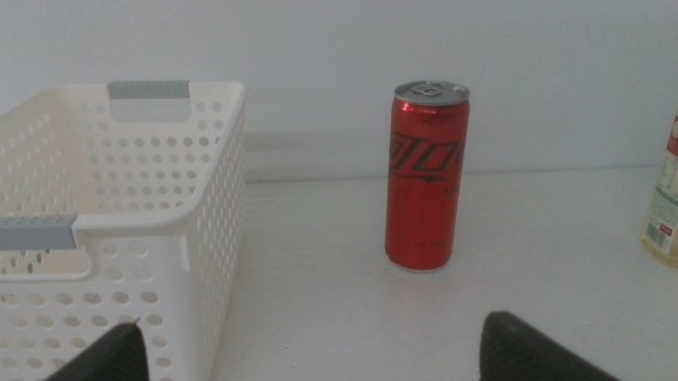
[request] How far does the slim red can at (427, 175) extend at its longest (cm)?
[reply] 15.3 centimetres
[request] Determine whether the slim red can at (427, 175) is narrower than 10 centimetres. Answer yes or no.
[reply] Yes
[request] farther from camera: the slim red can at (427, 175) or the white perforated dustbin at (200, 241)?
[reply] The slim red can
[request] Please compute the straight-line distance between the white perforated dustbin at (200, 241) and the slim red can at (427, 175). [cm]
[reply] 18.7 centimetres
